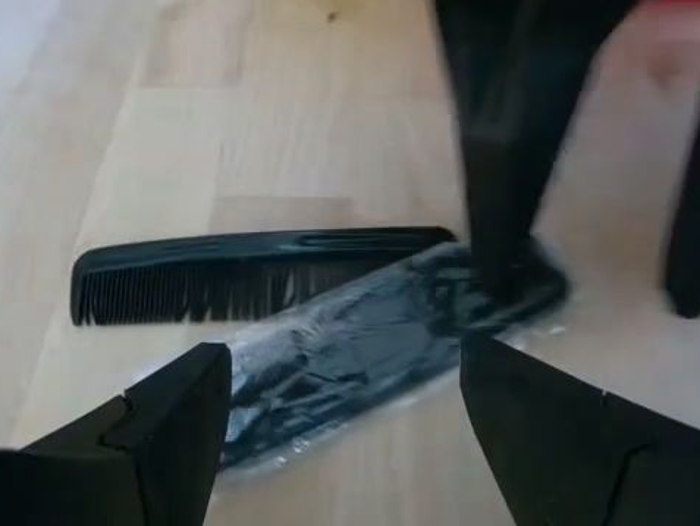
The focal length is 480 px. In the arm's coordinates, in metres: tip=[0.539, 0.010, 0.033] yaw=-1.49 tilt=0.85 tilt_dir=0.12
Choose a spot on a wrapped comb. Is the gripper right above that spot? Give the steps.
Wrapped comb: at (369, 343)
Spot straight below the gripper: (340, 384)
Offset right in the picture ≈ 0.009 m
Offset up in the picture ≈ 0.011 m
Picture right, in the arm's axes = (cos(yaw), sin(yaw)) = (cos(-1.49), sin(-1.49)) = (0.081, -0.997)
Picture up, in the arm's axes = (-sin(yaw), cos(yaw)) = (0.997, 0.081)
Move = offset right × picture right + offset up × picture up = 0.009 × (0.081, -0.997) + 0.011 × (0.997, 0.081) = (0.012, -0.008) m
Goal = tip + move = (0.539, 0.010) + (0.012, -0.008) = (0.551, 0.002) m
Distance to move = √(0.012² + (-0.008)²) = 0.014 m
Lined up (within 0.02 m)? 0.014 < 0.02, so yes
